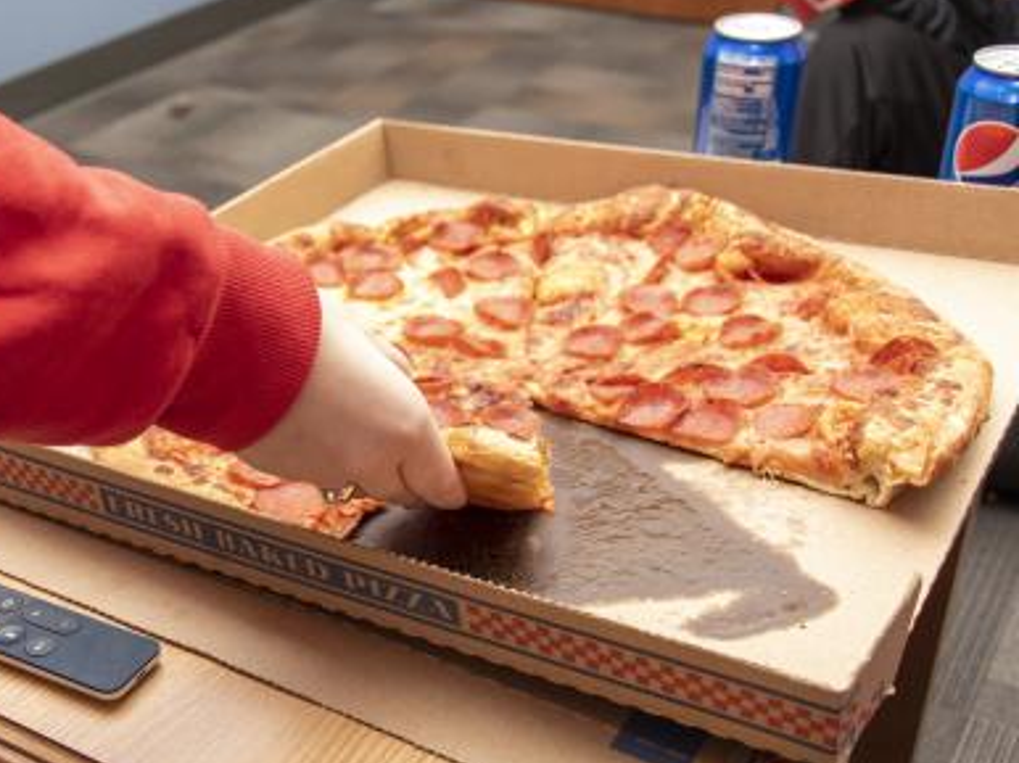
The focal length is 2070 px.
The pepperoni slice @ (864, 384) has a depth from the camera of 42.5 inches.
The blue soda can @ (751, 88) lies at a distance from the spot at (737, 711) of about 22.5 inches.
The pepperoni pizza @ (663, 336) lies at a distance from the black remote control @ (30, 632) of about 16.4 inches.
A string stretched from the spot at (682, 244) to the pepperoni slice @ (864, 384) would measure 7.1 inches.
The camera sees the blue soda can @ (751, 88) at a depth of 51.0 inches.
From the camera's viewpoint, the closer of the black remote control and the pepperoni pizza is the black remote control.
